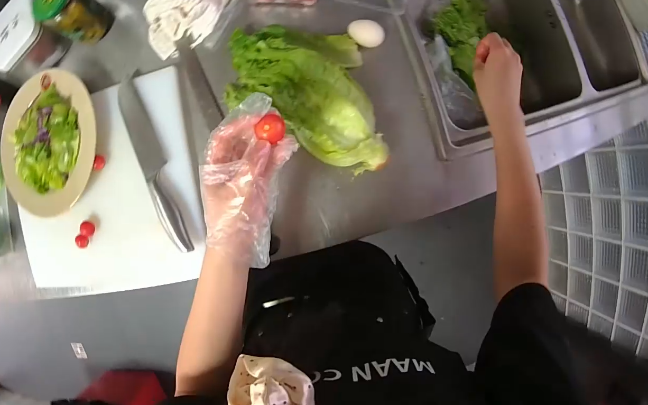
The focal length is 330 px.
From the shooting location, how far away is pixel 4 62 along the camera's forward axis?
0.986 feet

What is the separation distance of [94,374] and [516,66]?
2.099m

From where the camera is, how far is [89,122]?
1.287 ft

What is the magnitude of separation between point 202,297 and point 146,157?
234 mm

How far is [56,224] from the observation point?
41.4 centimetres

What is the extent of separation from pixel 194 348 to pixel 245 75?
334mm

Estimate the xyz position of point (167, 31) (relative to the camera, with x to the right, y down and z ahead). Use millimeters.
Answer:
(-244, -268, 419)

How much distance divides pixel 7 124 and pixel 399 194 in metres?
0.702

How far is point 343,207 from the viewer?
1.564 feet

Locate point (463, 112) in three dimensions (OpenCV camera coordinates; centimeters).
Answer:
(30.0, -18.0, 62.6)

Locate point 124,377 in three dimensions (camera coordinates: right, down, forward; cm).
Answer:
(-95.9, 93.1, 124.6)

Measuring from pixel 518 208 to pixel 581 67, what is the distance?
0.456m

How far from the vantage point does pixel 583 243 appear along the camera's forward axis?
107.8 centimetres

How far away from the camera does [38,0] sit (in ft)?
0.924

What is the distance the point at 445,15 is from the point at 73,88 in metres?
0.749

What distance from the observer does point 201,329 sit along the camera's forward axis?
314 millimetres

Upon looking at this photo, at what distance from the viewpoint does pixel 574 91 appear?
0.517 m

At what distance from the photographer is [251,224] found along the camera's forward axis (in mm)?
297
